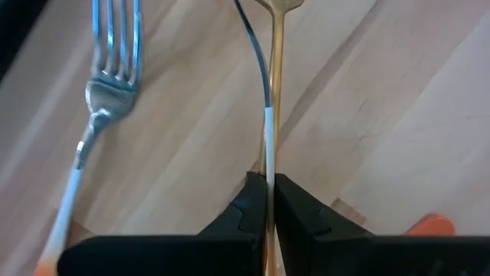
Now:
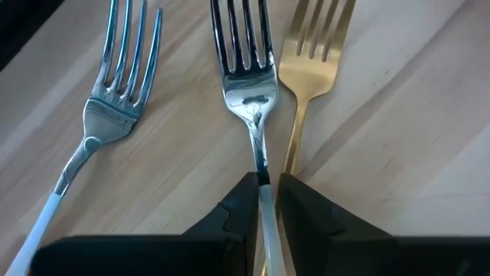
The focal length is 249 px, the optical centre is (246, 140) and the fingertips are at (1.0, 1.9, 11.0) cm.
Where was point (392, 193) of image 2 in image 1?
[368, 130]
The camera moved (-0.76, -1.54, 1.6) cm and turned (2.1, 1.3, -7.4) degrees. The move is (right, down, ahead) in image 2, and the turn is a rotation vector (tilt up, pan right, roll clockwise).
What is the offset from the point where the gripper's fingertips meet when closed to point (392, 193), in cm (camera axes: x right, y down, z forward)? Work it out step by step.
Match in image 1: (368, 130)
Lens distortion: small
With the camera's turn undone = (368, 130) rotated by (-2.1, -1.3, 7.4) degrees = (361, 154)
Shift in y = 154 - 193 = -39 px
Pixels from centre = 154 - 140 = 14 px
Depth = (focal length * move down - pixels from centre * move ahead) / shift = (249 * (-1.54) - 14 * 1.6) / (-39) = (-383.46 - 22.4) / (-39) = -405.86 / (-39) = 10.4 cm
Right of the camera = (x - centre x) * depth / focal length = (392 - 246) * 10.4 / 249 = 6.1 cm
Down from the camera = (y - centre y) * depth / focal length = (193 - 140) * 10.4 / 249 = 2.2 cm
From the fingertips = (right, down, depth) - fingertips = (6.1, 2.2, 10.4) - (1.0, 1.9, 11.0) = (5.1, 0.3, -0.6) cm
Between the fingers? no
